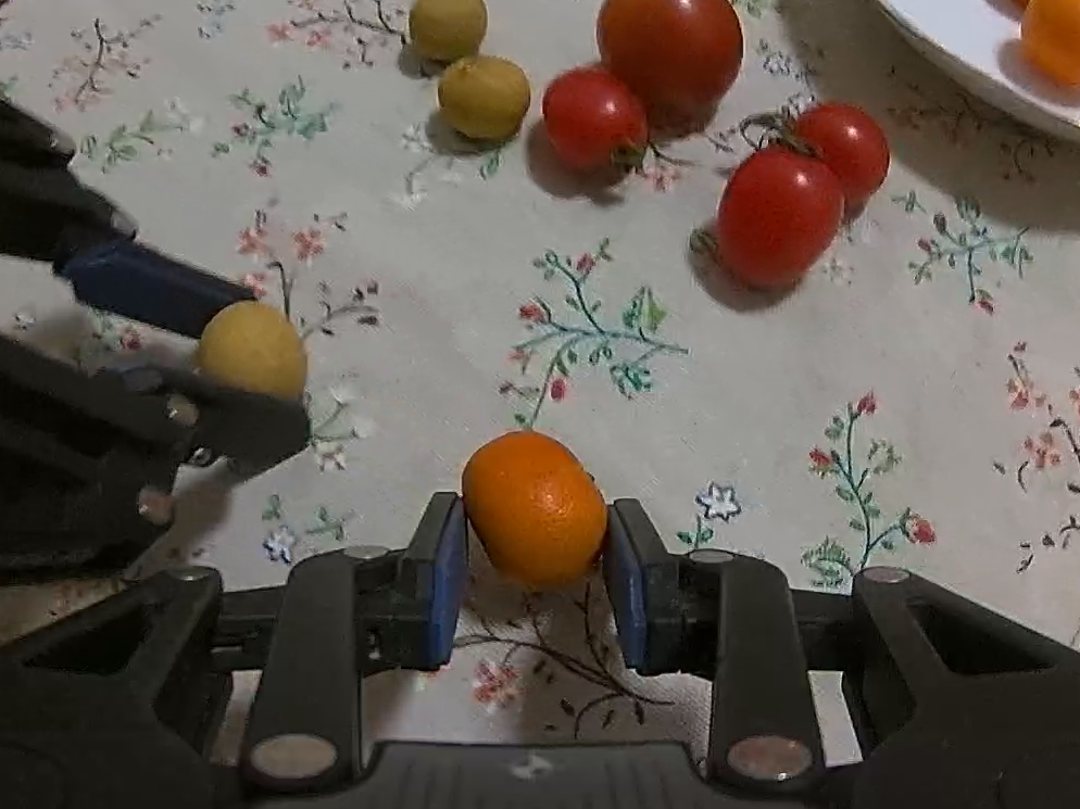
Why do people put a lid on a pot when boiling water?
A lid traps heat, so the water boils faster and uses less energy.
width of the orange @ column 535, row 510?
2.2 centimetres
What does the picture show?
Two dark grippers hold small round fruits above a floral tablecloth, with red tomatoes, yellowish fruits and part of a white dish nearby.
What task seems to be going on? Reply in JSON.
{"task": "picking up and handling small fruits with two grippers"}
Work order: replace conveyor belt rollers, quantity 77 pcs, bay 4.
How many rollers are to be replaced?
77 pcs
